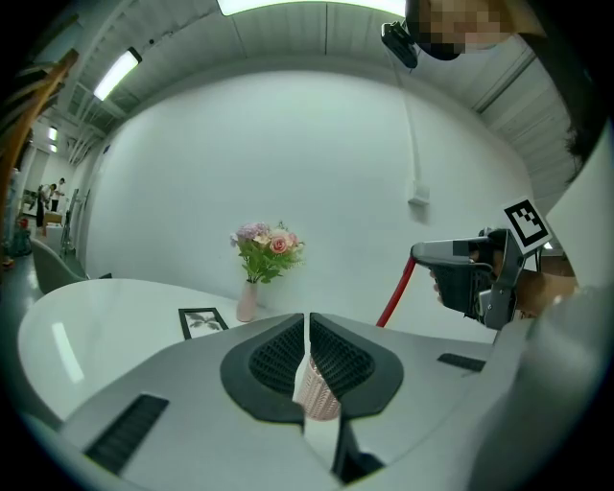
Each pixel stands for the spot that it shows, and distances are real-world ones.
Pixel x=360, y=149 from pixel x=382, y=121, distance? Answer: approx. 276 mm
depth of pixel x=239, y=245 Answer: approx. 404 mm
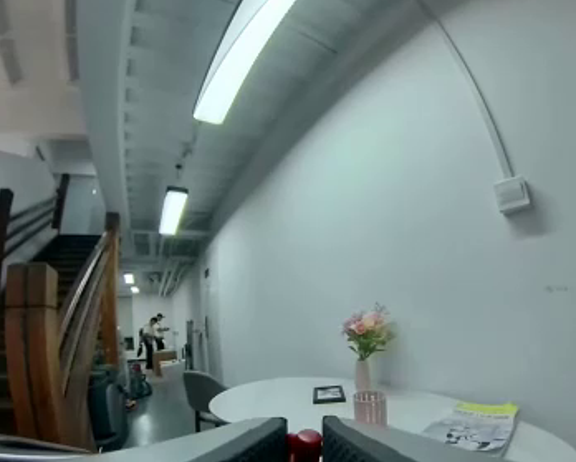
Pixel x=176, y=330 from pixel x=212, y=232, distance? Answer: approx. 2252 mm
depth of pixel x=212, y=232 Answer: approx. 3597 mm
